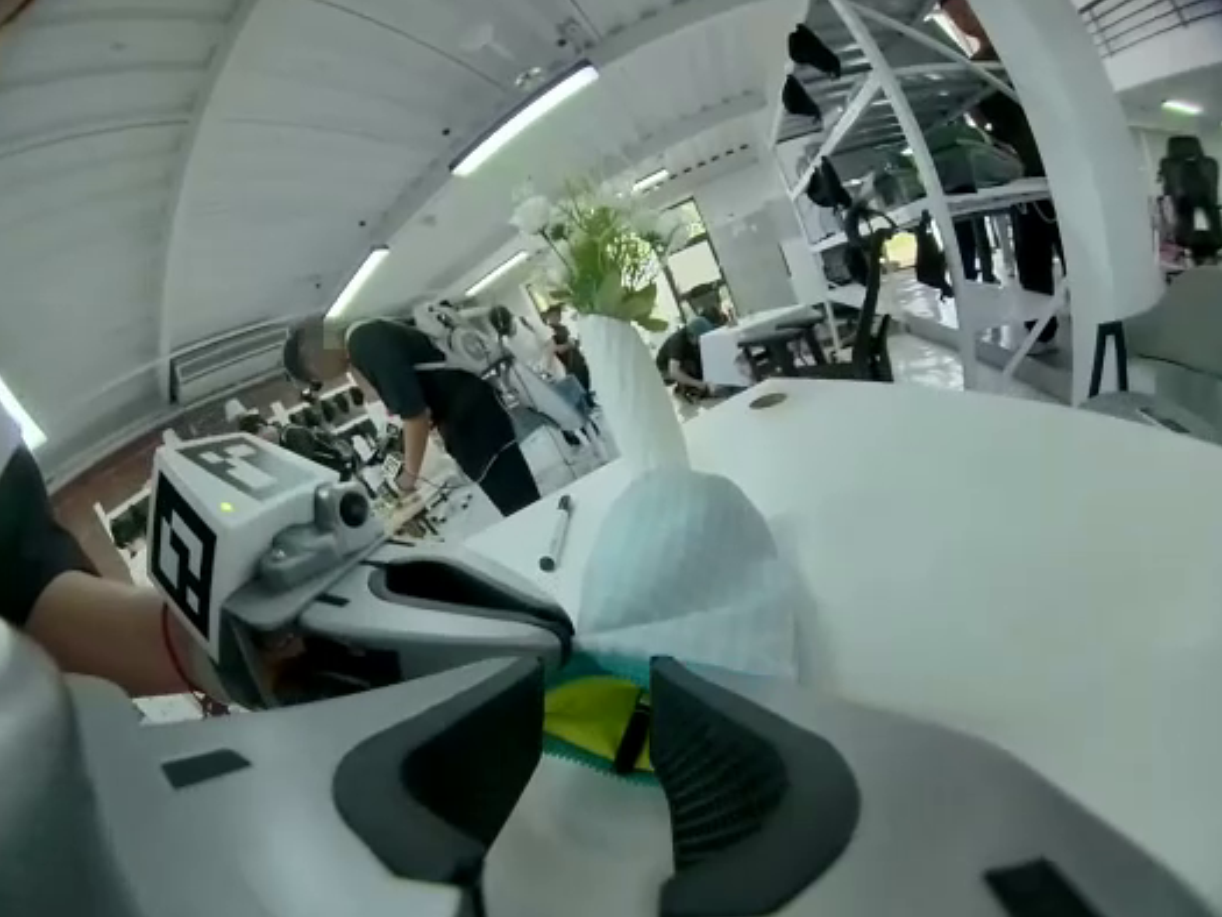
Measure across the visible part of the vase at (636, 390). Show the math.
Actual size ≈ 6.4 cm
Opposite edges: (600, 405), (661, 381)
Size in pixels = √((661 − 600)² + (405 − 381)²) = 66 px
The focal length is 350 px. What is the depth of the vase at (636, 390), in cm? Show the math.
Depth = focal length × actual size ÷ size in pixels = 350 × 6.4 ÷ 66 = 33.9 cm
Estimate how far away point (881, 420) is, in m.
0.315
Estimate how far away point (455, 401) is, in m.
1.173
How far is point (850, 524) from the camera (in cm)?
22.4
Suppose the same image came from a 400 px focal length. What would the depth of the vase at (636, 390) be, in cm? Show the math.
Depth = focal length × actual size ÷ size in pixels = 400 × 6.4 ÷ 66 = 38.8 cm
